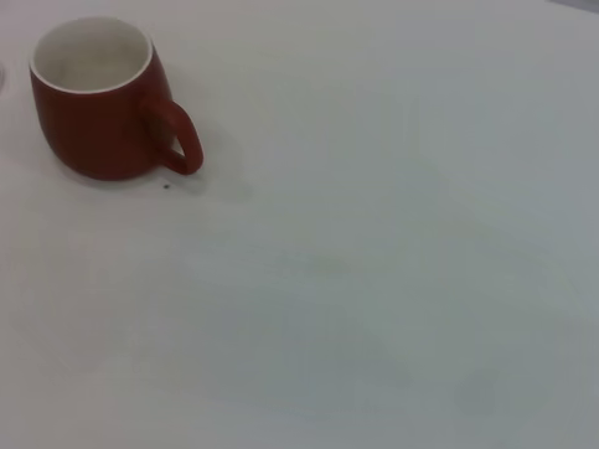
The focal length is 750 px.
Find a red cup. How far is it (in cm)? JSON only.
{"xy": [110, 117], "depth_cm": 51.3}
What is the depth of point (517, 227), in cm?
58.1
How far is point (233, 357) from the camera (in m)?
0.505
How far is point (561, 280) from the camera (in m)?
0.559
